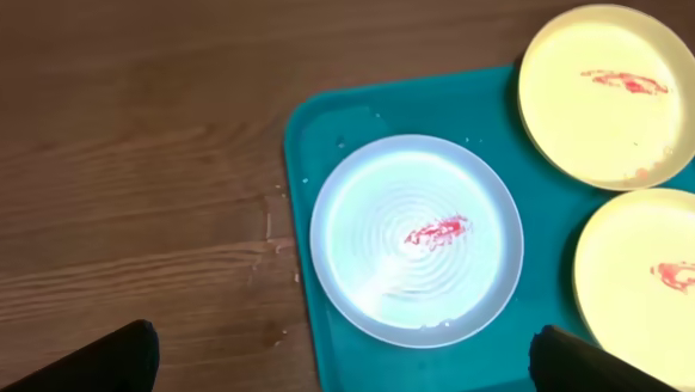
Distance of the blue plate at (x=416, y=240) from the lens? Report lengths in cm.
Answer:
35.3
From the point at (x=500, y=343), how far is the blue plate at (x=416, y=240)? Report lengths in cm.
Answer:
11.5
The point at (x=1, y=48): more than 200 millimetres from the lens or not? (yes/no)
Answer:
Yes
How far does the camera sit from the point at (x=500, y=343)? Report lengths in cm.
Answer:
33.5
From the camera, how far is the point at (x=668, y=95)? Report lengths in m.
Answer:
0.391
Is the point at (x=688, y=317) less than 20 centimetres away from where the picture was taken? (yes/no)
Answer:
No
